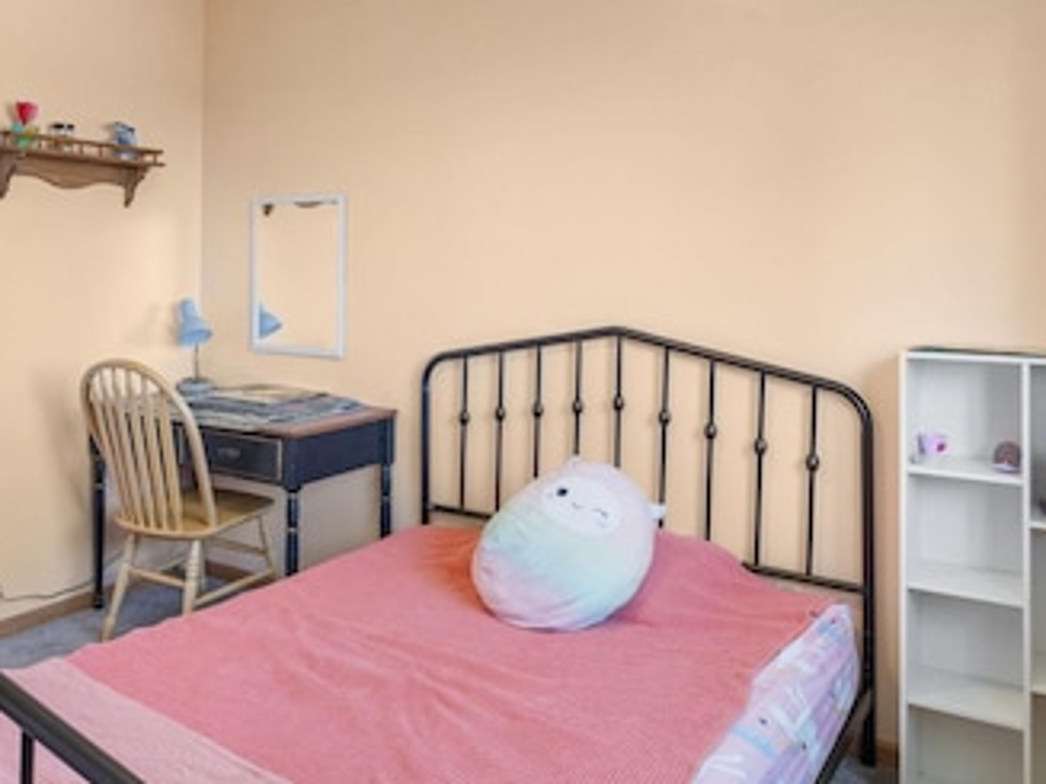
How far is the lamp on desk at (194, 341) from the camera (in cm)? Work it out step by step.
Edge pixels: (190, 296), (197, 391)
Actual span: about 36.7 cm
Apparent span = sqrt((197 - 190)^2 + (391 - 296)^2) = 95 px
Focal length: about 930 px
Distance from the camera = focal length * actual span / apparent span = 930 * 36.7 / 95 = 359.3 cm
